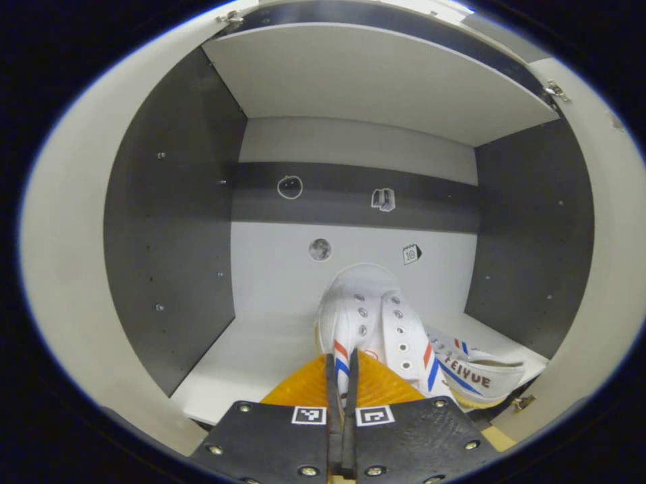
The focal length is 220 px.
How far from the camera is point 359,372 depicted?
96 mm

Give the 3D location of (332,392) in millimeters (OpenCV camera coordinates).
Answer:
(3, 82, 79)

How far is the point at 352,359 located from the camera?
0.363 ft

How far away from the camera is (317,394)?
0.08 metres

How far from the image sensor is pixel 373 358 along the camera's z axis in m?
0.11

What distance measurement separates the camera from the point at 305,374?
3.86 inches

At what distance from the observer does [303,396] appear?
0.08 m

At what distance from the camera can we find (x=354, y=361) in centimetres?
10.8

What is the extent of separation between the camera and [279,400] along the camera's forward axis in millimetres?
71

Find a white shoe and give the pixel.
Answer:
[373, 323]

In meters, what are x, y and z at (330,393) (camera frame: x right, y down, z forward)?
(0.002, 0.082, 0.079)

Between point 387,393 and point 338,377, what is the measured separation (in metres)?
0.03
